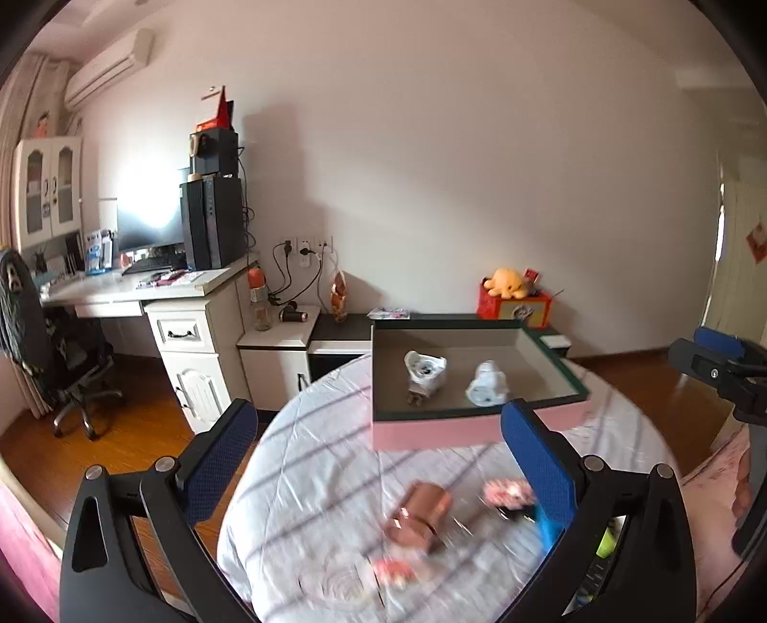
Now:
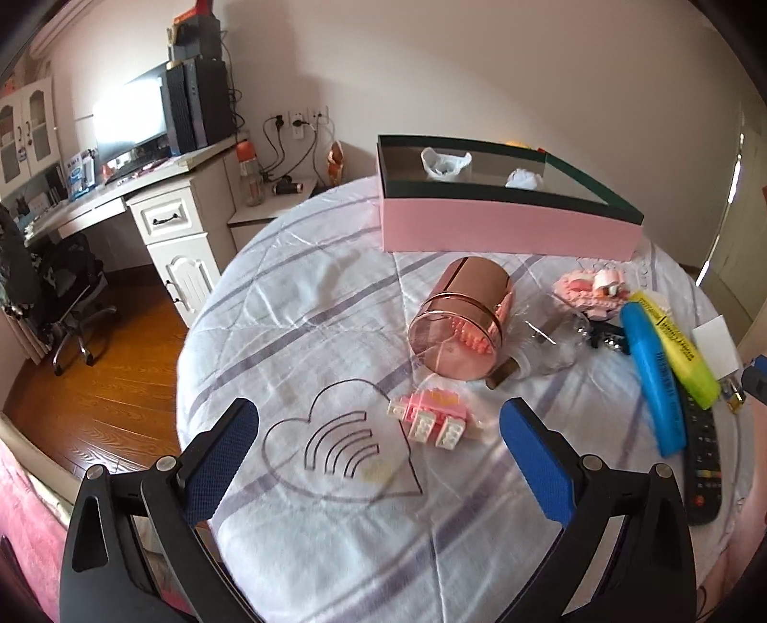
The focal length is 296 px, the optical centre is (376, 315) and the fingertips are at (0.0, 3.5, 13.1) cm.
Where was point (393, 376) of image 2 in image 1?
[372, 548]
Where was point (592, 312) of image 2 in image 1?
[509, 506]
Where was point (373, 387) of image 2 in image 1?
[361, 554]
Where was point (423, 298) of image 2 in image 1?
[395, 494]
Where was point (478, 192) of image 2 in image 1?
[442, 413]
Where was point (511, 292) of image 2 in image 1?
[448, 501]
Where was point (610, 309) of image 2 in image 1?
[524, 505]
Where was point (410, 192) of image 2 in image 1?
[390, 417]
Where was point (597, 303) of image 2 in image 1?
[512, 503]
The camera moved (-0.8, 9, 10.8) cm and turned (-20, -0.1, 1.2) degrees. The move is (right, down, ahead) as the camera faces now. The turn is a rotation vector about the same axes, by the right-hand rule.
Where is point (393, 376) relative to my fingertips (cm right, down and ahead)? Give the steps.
Same point in image 1: (372, 548)
Lens distortion: too large to triangulate
Depth by eye ~ 14.4 cm
Right of the camera = (x - centre x) * depth / focal length = (393 - 376) * 14.4 / 296 = 0.8 cm
Down from the camera = (y - centre y) * depth / focal length = (376 - 315) * 14.4 / 296 = 3.0 cm
From the fingertips = (right, down, depth) - fingertips = (0.8, 3.0, 14.4) - (0.0, 3.5, 13.1) = (0.8, -0.5, 1.3) cm
Between the fingers? maybe
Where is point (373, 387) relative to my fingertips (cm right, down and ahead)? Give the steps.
Same point in image 1: (361, 554)
Lens distortion: too large to triangulate
Depth by eye ~ 13.9 cm
Right of the camera = (x - centre x) * depth / focal length = (373 - 376) * 13.9 / 296 = -0.1 cm
Down from the camera = (y - centre y) * depth / focal length = (387 - 315) * 13.9 / 296 = 3.4 cm
From the fingertips = (right, down, depth) - fingertips = (-0.1, 3.4, 13.9) - (0.0, 3.5, 13.1) = (-0.1, -0.1, 0.8) cm
Between the fingers? maybe
